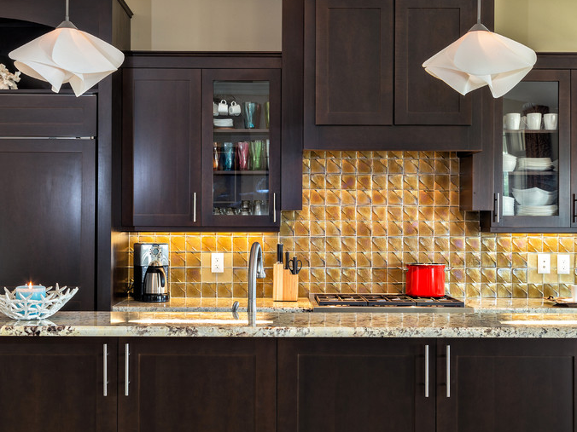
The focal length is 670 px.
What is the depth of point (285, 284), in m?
3.91
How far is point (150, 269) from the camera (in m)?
3.98
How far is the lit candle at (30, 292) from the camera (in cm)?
233.0
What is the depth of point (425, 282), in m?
4.03
